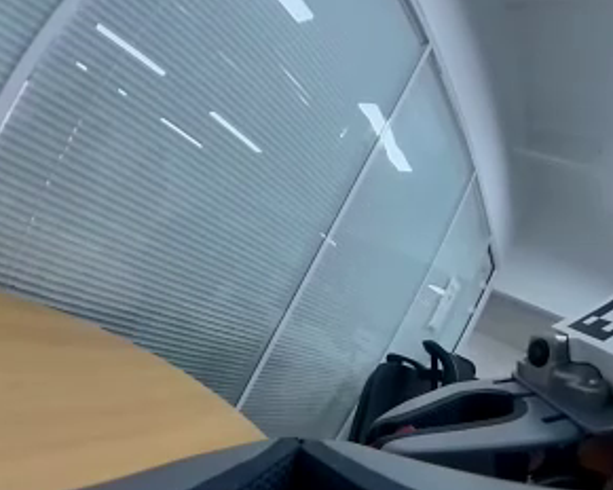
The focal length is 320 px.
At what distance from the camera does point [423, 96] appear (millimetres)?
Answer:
Its depth is about 1513 millimetres.
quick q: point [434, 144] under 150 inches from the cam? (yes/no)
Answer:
yes
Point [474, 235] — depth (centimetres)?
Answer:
Depth: 266.4 centimetres.
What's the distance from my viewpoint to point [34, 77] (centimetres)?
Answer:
That's 54.5 centimetres.
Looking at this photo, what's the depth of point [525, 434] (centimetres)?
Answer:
Its depth is about 12.1 centimetres.
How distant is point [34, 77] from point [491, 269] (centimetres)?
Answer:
Approximately 432.7 centimetres.
